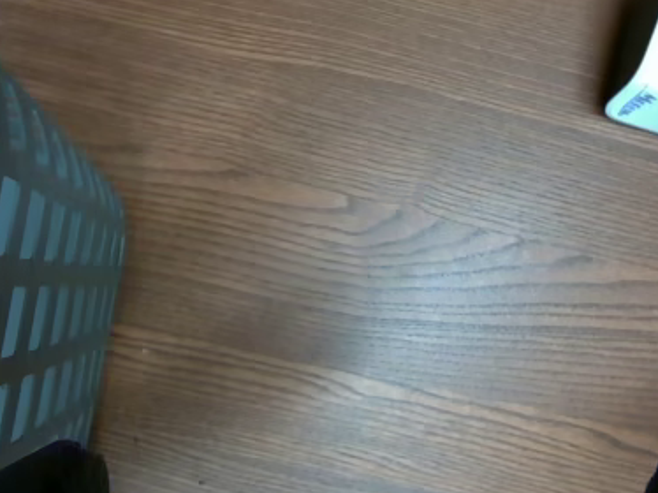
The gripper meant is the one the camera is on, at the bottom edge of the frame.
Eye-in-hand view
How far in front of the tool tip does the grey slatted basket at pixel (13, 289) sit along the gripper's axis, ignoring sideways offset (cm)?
11.0 cm
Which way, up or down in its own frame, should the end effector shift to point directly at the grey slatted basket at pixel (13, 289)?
down
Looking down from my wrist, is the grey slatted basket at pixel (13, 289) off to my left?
yes
